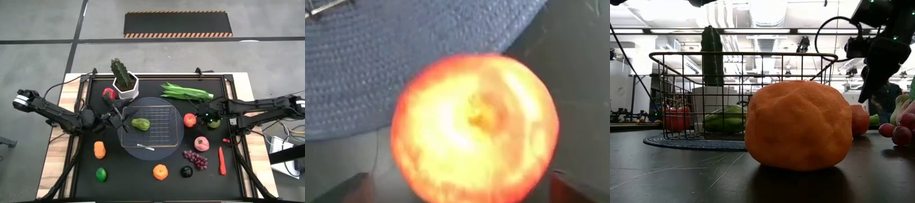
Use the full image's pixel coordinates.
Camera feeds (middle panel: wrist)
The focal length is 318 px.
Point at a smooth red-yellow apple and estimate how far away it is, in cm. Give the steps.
Pixel: (475, 132)
Edges: (390, 138), (558, 130)
Size in the image = √((558 − 390)² + (138 − 130)²) = 168 px
Physical size ≈ 6.8 cm
Depth = focal length × physical size / size in the image = 318 × 6.8 / 168 = 12.9 cm
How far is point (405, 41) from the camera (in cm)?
19.6
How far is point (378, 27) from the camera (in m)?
0.20
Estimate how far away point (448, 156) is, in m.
0.12
